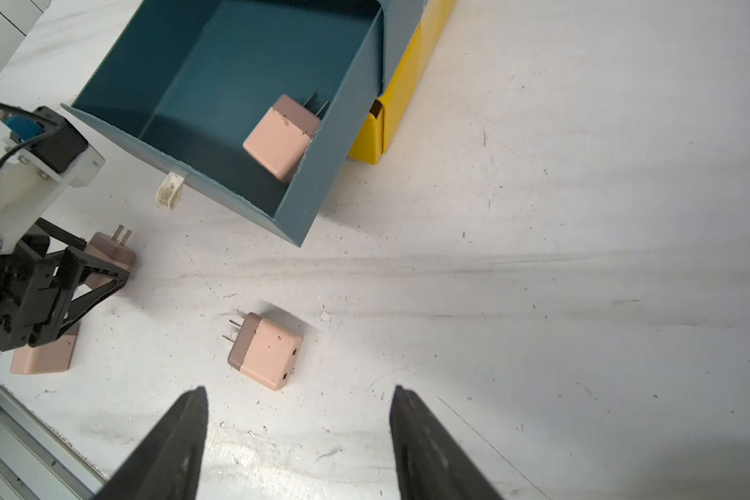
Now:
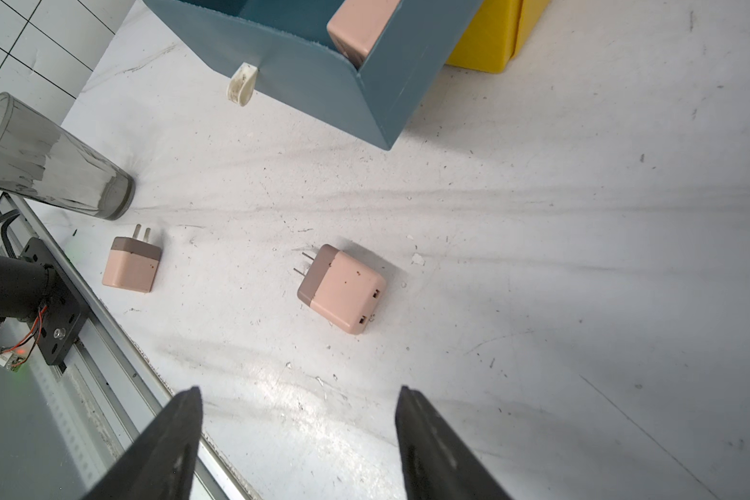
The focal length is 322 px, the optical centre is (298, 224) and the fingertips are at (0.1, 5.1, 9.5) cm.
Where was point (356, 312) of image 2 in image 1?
[279, 371]
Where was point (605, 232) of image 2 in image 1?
[446, 288]
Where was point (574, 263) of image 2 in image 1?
[430, 313]
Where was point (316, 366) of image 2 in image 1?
[248, 421]
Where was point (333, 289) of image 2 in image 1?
[258, 354]
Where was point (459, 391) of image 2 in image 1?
[361, 422]
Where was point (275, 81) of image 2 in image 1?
[199, 188]
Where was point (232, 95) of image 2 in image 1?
[162, 201]
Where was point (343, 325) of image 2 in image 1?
[269, 384]
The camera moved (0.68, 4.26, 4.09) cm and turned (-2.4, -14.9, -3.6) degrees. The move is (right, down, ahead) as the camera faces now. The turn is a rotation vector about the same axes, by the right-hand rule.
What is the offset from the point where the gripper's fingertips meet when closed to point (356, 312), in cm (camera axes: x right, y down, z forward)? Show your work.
Match in image 1: (279, 371)
Lens distortion: small, but non-square pixels can throw off triangulation
Depth ≈ 20.0 cm
Right of the camera ≈ 3.6 cm
Down from the camera ≈ 5.1 cm
Offset = (right, down, depth) − fingertips = (3.6, 5.1, 20.0) − (0.1, 5.1, 9.5) = (3.5, 0.0, 10.5) cm
Between the fingers? no
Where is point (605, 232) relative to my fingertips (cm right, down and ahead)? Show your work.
Match in image 1: (446, 288)
Lens distortion: small, but non-square pixels can throw off triangulation
Depth ≈ 17.6 cm
Right of the camera = (x − centre x) × depth ÷ focal length = (605 − 298) × 17.6 ÷ 322 = 16.8 cm
Down from the camera = (y − centre y) × depth ÷ focal length = (232 − 224) × 17.6 ÷ 322 = 0.4 cm
Offset = (right, down, depth) − fingertips = (16.8, 0.4, 17.6) − (0.1, 5.1, 9.5) = (16.7, -4.7, 8.1) cm
Between the fingers? no
